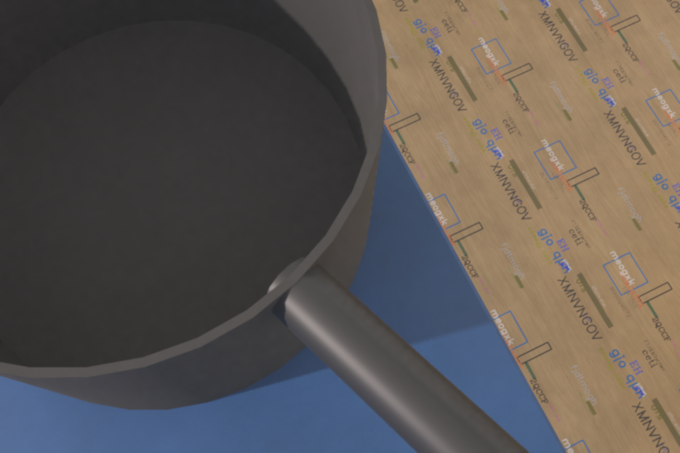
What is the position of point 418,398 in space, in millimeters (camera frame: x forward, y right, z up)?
(233, 22, -48)

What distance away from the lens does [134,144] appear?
0.391 m

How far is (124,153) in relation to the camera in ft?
1.279

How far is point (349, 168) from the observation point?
386 millimetres

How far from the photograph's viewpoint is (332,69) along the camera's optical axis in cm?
37.4

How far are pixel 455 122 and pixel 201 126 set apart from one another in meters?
0.745

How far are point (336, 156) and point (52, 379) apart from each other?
0.180 meters

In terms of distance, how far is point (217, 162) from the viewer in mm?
388

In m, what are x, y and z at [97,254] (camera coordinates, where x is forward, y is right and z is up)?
(0.374, -0.110, -0.013)

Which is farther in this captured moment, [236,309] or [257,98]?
[257,98]

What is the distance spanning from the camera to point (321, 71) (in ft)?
1.278

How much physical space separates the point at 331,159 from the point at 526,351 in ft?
2.230

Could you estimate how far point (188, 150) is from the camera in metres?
0.390

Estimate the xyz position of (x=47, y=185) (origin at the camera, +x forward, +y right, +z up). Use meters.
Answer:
(0.385, -0.136, 0.019)

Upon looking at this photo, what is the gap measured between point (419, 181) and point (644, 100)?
0.325 m

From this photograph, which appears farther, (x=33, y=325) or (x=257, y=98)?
(x=257, y=98)

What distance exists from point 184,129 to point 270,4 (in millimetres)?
72

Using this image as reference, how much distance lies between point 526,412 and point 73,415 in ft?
0.637

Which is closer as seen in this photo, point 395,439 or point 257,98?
point 395,439

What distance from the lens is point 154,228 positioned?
37.8 centimetres

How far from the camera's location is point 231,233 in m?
0.376
